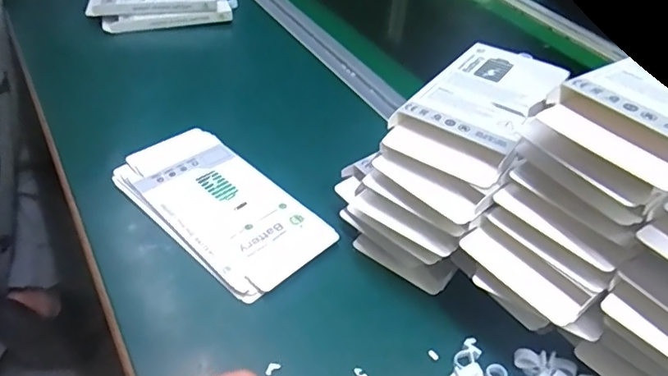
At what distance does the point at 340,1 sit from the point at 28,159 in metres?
0.654

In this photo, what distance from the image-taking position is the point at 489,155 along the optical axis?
327 millimetres

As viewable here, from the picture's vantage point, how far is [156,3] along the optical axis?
0.633 meters

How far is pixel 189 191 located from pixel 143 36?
306 millimetres

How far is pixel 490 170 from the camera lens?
0.321 metres

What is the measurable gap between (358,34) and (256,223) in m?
0.792

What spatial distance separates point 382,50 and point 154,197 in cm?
78.9

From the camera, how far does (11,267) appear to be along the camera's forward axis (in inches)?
36.49

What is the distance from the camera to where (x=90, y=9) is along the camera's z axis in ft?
2.017

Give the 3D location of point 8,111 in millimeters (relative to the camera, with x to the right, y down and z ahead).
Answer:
(-444, -105, 716)

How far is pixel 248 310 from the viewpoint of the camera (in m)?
0.360

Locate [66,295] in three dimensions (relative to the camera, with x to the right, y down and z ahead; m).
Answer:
(-0.498, 0.199, 0.976)

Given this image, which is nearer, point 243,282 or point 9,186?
point 243,282

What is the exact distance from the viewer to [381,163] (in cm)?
34.8

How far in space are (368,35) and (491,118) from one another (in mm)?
800

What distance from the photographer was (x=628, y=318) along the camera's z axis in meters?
0.275

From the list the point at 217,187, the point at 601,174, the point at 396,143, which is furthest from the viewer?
the point at 217,187

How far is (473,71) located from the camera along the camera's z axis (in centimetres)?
39.3

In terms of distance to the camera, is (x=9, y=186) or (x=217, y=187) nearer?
(x=217, y=187)

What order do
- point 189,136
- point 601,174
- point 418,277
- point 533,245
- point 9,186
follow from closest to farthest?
point 601,174, point 533,245, point 418,277, point 189,136, point 9,186

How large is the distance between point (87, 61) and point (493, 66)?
1.617 feet

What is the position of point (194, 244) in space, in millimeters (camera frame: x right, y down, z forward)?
(-103, 42, 388)
